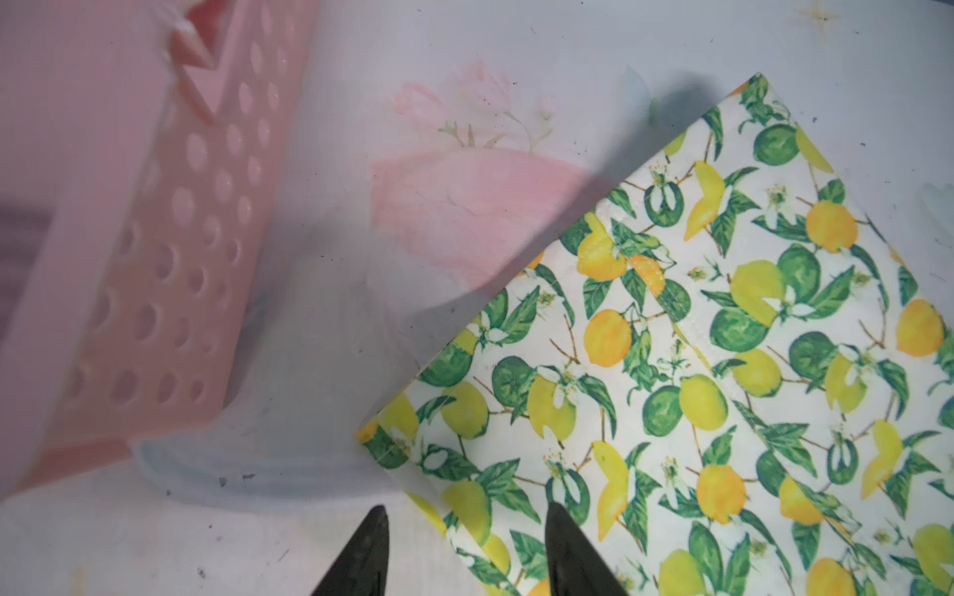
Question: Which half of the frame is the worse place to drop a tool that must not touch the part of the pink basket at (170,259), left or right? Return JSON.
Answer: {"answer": "left"}

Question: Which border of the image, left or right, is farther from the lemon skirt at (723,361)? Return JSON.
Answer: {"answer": "left"}

